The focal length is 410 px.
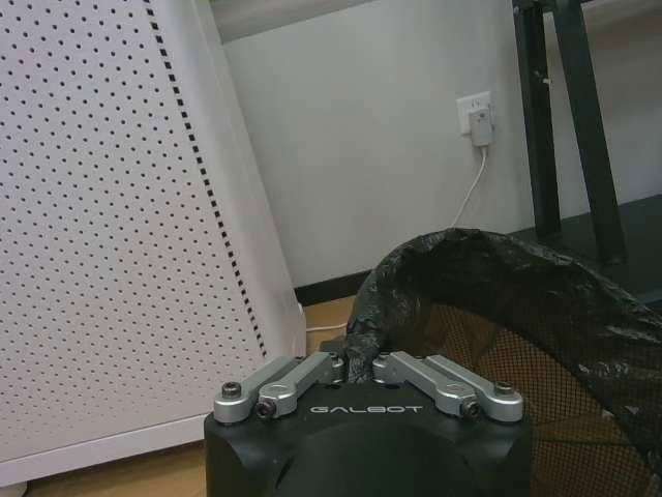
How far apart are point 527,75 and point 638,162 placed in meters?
0.45

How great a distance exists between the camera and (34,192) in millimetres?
503

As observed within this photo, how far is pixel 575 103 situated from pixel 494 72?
303mm

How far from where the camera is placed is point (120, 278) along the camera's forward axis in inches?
21.21

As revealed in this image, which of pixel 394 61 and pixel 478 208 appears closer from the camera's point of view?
pixel 394 61

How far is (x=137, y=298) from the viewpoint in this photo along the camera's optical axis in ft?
1.80

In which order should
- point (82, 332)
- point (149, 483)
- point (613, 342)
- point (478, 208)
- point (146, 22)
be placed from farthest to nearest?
point (478, 208) → point (149, 483) → point (82, 332) → point (146, 22) → point (613, 342)

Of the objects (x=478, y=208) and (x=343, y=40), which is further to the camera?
(x=478, y=208)

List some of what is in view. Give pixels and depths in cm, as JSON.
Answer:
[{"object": "trash bin", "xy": [517, 343], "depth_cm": 28.4}]

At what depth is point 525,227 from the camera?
1.08 meters

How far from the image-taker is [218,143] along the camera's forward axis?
1.717 feet

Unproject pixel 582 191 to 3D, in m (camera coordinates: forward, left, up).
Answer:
(1.054, -0.656, 0.168)

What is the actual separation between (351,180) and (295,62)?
308 millimetres

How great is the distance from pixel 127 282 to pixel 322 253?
61.1 cm

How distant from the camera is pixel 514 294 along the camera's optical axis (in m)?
0.28

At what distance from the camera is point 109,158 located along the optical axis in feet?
1.62

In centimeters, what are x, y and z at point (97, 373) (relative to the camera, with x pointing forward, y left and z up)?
(57.8, 33.3, -16.8)

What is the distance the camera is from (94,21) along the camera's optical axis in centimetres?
45.1
